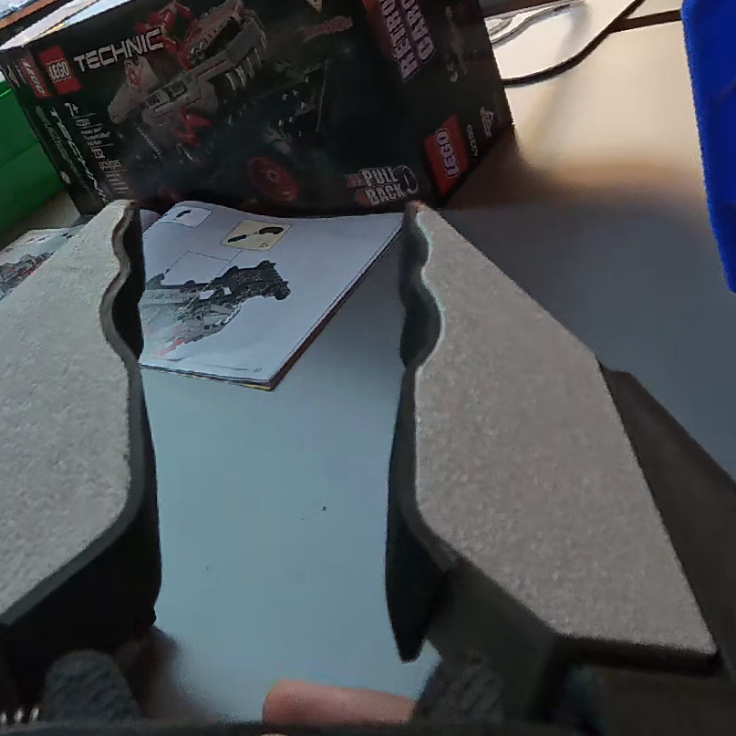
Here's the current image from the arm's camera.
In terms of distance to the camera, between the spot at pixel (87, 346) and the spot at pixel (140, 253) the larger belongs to the spot at pixel (140, 253).
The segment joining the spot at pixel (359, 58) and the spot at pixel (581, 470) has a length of 27.7 cm.
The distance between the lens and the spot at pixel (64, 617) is 6.7 cm.
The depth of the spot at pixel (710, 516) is 8.2 cm.
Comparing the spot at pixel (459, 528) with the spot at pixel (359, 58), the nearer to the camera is the spot at pixel (459, 528).
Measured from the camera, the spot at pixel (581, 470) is 8.4 cm away.
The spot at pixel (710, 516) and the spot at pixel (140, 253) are 8.8 cm apart.
